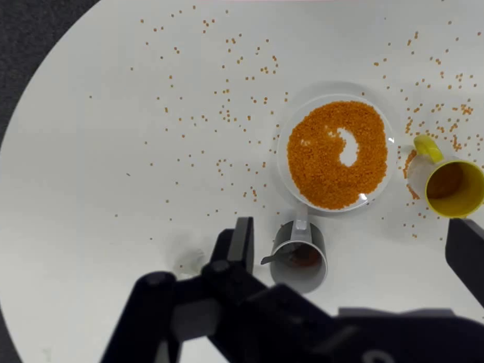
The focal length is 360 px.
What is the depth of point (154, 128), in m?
0.588
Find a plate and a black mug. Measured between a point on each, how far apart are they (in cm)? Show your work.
Plate: pixel (349, 150), depth ≈ 56.5 cm
Black mug: pixel (305, 280), depth ≈ 54.9 cm
Offset across the image ≈ 21.5 cm
Depth offset = 56.5 - 54.9 = 1.6 cm
Straight-line distance = √(offset across the image² + depth offset²) = √(21.5² + 1.6²) = 21.6 cm
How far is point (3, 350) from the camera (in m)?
1.610
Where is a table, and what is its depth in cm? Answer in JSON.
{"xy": [66, 208], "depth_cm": 63.3}
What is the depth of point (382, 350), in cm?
7.3
